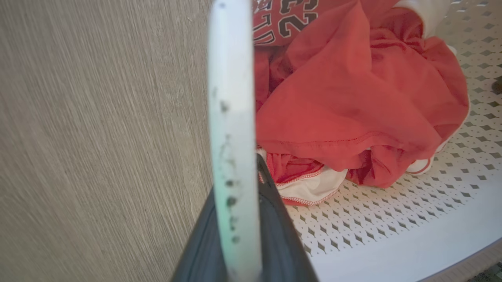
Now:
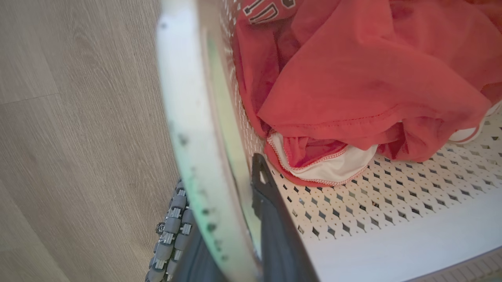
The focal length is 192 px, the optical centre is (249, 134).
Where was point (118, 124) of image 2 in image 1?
[55, 267]
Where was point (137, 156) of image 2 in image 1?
out of view
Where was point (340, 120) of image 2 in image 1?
moved
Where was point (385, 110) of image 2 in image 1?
moved
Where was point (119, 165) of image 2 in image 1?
out of view
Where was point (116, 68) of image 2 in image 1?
[38, 194]
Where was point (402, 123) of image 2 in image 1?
moved
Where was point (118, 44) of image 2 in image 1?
[35, 159]
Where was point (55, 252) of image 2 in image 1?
out of view
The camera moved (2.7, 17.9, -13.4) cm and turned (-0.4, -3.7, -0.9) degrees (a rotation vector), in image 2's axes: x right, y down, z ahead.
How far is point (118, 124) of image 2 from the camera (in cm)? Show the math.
In image 1: (55, 267)
Lens distortion: too large to triangulate
Estimated depth ≈ 36.9 cm
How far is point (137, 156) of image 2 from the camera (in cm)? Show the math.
In image 1: out of view, so can't triangulate
Estimated depth ≈ 39.4 cm
